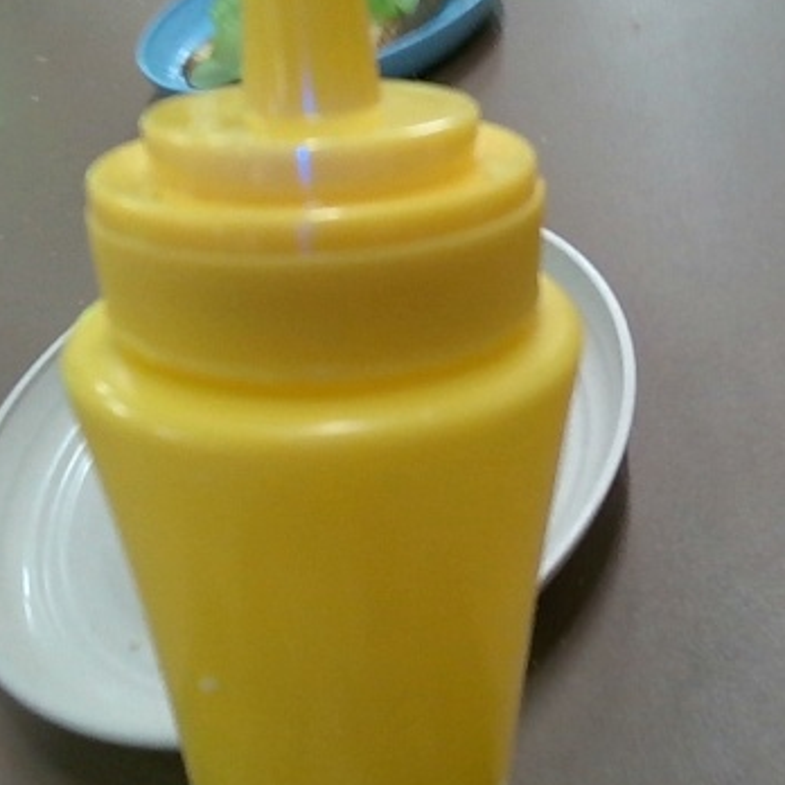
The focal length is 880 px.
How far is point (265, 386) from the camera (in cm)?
7.1
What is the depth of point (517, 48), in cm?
45.1
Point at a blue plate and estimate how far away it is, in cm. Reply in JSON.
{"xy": [179, 32], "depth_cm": 48.2}
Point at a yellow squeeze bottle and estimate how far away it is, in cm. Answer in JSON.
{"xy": [323, 353], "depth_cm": 7.0}
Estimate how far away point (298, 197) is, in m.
0.068
